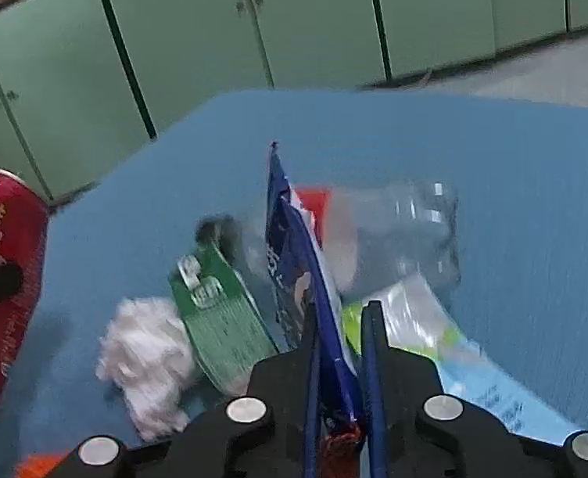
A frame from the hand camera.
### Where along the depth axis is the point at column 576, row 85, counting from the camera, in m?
1.47 m

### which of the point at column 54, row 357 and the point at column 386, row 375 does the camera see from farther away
the point at column 54, row 357

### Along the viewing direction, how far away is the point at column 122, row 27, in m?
1.34 m

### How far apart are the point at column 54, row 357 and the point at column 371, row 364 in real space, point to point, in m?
0.28 m

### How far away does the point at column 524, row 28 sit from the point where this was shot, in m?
1.69 m

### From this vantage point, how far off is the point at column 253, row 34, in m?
1.47 m

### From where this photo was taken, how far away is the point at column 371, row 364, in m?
0.09 m

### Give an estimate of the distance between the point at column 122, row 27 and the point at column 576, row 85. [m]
1.59 m

